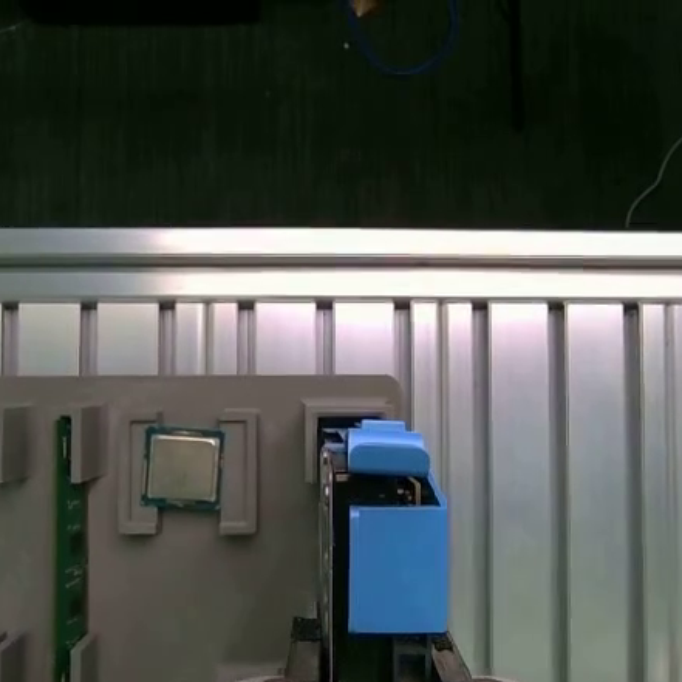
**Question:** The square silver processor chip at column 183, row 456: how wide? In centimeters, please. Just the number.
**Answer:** 3.3

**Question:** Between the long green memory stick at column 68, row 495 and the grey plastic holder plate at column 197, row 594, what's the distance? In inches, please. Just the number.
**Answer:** 3.0

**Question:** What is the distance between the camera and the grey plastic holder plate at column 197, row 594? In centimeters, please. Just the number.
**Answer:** 29.7

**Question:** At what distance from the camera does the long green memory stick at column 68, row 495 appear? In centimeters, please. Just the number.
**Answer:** 27.9

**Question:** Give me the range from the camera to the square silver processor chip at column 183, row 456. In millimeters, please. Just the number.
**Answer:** 286

